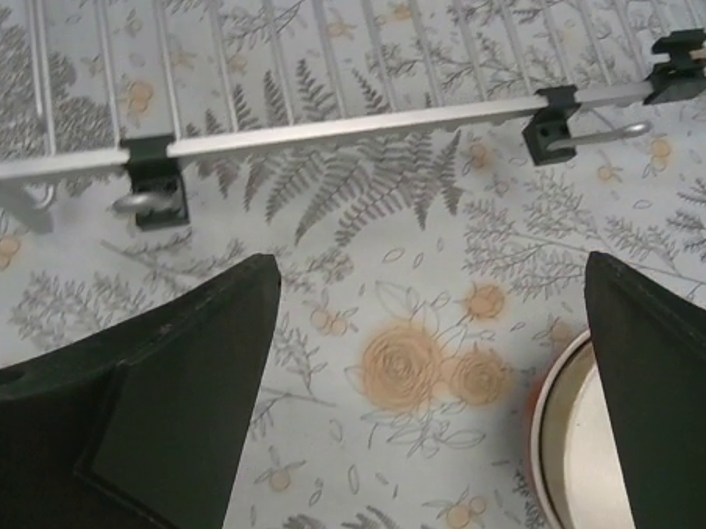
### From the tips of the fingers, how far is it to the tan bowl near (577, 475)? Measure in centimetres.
13 cm.

